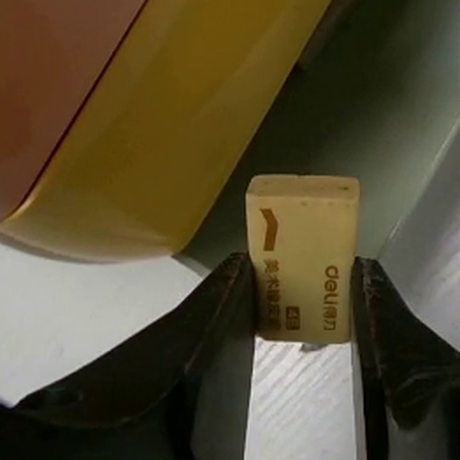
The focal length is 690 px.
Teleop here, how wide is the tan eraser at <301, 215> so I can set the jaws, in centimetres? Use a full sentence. The physical width of the tan eraser at <301, 215> comes out to 2.0 centimetres.
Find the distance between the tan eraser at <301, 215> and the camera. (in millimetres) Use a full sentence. The tan eraser at <301, 215> has a depth from the camera of 134 millimetres.
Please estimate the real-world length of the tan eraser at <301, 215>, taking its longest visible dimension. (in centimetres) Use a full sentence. Lengthwise, the tan eraser at <301, 215> comes in at around 3.5 centimetres.
